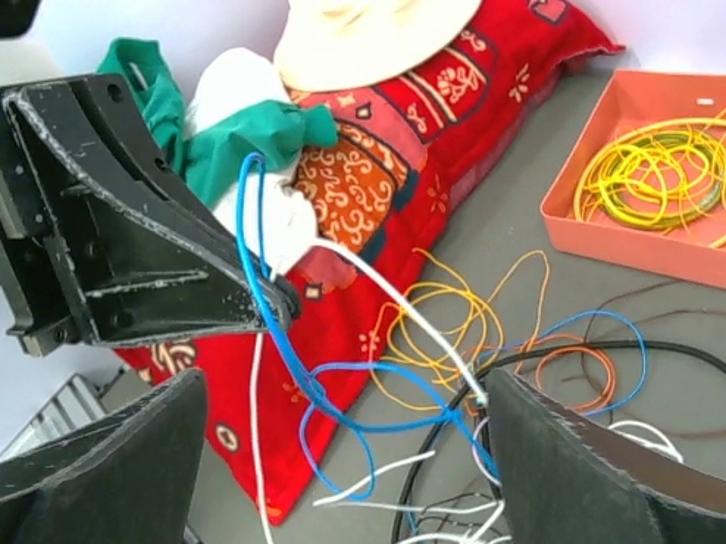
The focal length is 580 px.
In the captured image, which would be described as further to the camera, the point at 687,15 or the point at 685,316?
the point at 687,15

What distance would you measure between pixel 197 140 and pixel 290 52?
0.646 feet

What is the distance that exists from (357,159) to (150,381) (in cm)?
34.0

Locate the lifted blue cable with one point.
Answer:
[277, 331]

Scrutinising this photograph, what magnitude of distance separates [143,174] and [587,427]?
0.604ft

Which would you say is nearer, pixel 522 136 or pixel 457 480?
pixel 457 480

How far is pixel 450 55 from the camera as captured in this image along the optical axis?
626mm

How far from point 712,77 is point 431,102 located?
273mm

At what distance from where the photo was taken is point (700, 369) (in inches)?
18.69

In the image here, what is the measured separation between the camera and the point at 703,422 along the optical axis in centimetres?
45.1

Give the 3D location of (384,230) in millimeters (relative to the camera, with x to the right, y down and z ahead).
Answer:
(22, -43, 608)

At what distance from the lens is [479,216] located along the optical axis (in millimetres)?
669

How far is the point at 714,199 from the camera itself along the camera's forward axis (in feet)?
1.79

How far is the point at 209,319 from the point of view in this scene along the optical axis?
223mm

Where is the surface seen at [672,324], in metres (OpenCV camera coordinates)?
(0.275, 0.046, 0.507)

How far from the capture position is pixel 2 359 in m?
0.73

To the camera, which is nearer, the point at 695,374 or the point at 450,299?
the point at 695,374

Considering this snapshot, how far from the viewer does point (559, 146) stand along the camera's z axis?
682 mm
